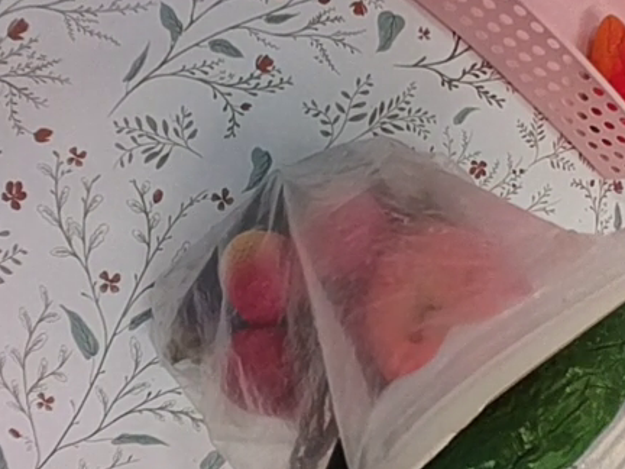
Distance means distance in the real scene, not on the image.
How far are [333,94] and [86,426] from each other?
25.8 centimetres

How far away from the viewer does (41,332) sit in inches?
10.32

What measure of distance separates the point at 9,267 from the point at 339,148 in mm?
216

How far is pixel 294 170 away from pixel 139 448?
195 millimetres

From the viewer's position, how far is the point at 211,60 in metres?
0.287

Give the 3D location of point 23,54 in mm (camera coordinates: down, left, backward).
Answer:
(-108, 184, -261)

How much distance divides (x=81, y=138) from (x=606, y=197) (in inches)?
15.25

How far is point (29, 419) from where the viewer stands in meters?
0.258

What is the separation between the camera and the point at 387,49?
1.022 feet

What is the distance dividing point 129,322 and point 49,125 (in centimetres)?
12.6

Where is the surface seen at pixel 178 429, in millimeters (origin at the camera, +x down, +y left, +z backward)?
(118, 83, -278)

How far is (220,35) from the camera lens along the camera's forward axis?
0.288 m

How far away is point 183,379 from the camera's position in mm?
277

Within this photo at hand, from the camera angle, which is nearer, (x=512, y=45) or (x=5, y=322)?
(x=5, y=322)

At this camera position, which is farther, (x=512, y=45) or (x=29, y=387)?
(x=512, y=45)

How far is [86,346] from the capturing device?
0.879 ft

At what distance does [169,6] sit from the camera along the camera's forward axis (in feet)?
0.922

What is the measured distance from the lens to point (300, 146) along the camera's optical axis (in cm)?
29.7

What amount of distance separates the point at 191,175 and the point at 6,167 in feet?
0.385

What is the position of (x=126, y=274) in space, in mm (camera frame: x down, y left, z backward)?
(24, 109, -275)
